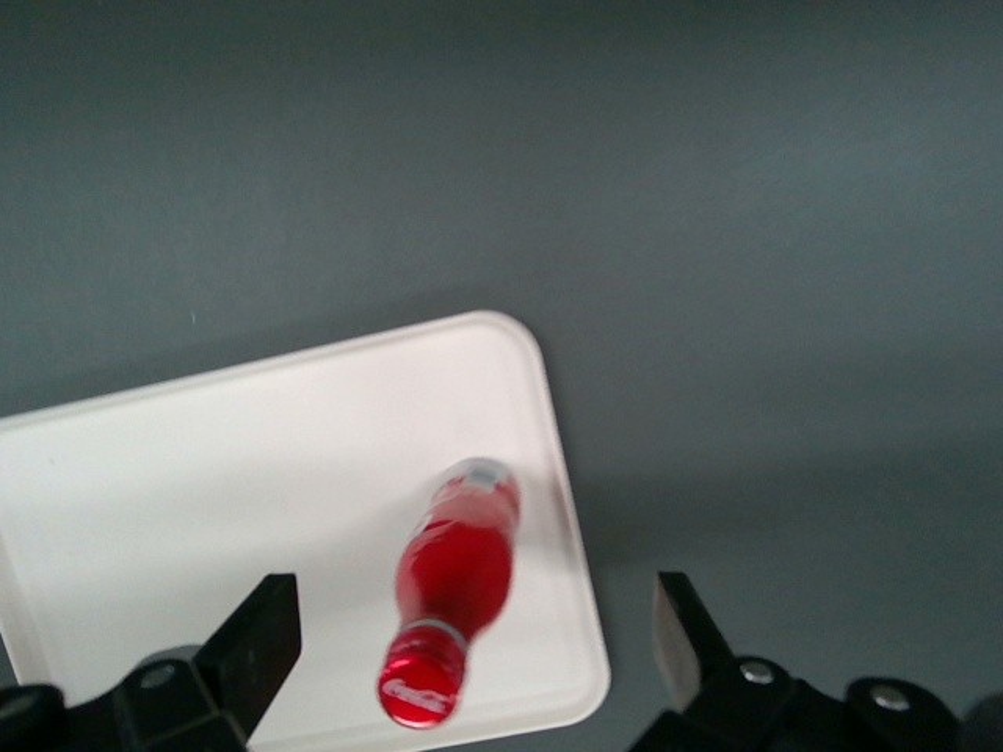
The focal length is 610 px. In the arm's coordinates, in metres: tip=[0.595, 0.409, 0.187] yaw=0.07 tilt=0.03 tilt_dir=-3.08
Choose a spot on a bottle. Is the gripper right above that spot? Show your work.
Bottle: at (452, 596)
Where the gripper would land: (498, 445)
Offset right in the picture ≈ -0.009 m
Offset up in the picture ≈ -0.020 m
Picture right, in the arm's axes = (cos(yaw), sin(yaw)) = (cos(0.07), sin(0.07)) = (0.998, 0.070)
Picture up, in the arm's axes = (-sin(yaw), cos(yaw)) = (-0.070, 0.998)
Move = offset right × picture right + offset up × picture up = -0.009 × (0.998, 0.070) + (-0.020) × (-0.070, 0.998) = (-0.008, -0.021) m
Goal = tip + move = (0.595, 0.409) + (-0.008, -0.021) = (0.587, 0.388) m
Distance to move = √((-0.008)² + (-0.021)²) = 0.022 m
Lined up (within 0.02 m)? 0.022 ≥ 0.02, so no
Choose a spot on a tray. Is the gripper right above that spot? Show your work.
Tray: at (220, 486)
Where the gripper would land: (498, 445)
Offset right in the picture ≈ -0.143 m
Offset up in the picture ≈ -0.018 m
Picture right, in the arm's axes = (cos(yaw), sin(yaw)) = (cos(0.07), sin(0.07)) = (0.998, 0.070)
Picture up, in the arm's axes = (-sin(yaw), cos(yaw)) = (-0.070, 0.998)
Move = offset right × picture right + offset up × picture up = -0.143 × (0.998, 0.070) + (-0.018) × (-0.070, 0.998) = (-0.141, -0.028) m
Goal = tip + move = (0.595, 0.409) + (-0.141, -0.028) = (0.454, 0.381) m
Distance to move = √((-0.141)² + (-0.028)²) = 0.144 m
Lined up (within 0.02 m)? 0.144 ≥ 0.02, so no
